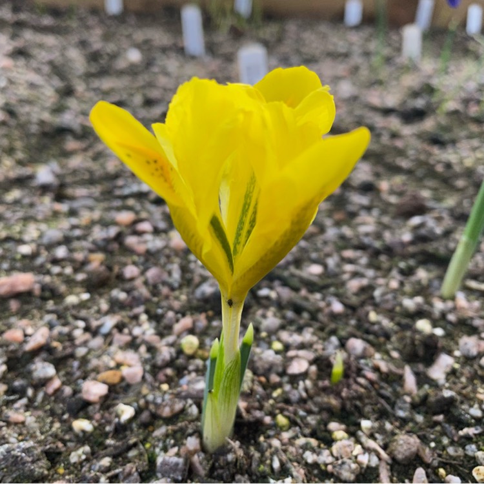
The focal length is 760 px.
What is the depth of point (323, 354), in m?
0.243
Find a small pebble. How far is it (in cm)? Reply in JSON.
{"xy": [404, 448], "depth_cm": 20.9}
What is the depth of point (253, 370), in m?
0.233
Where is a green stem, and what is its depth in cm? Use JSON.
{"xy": [225, 377], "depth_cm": 18.2}
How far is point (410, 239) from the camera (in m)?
0.319
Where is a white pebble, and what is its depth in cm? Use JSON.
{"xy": [441, 368], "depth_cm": 24.0}
